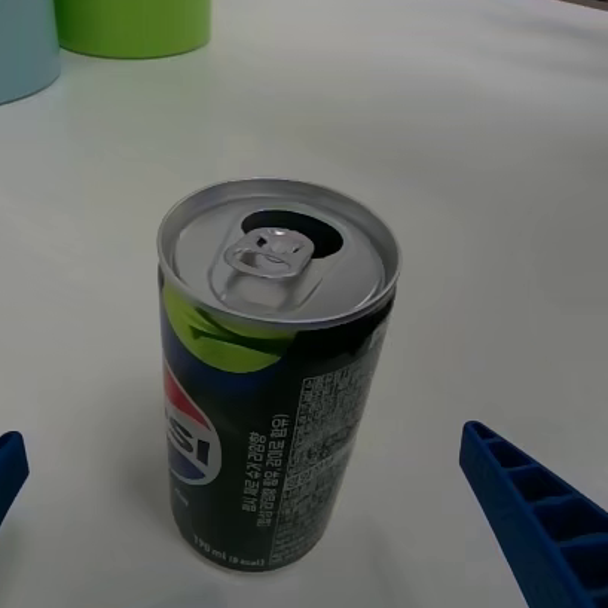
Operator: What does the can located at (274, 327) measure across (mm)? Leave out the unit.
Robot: 48
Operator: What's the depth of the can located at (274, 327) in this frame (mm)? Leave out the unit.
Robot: 109
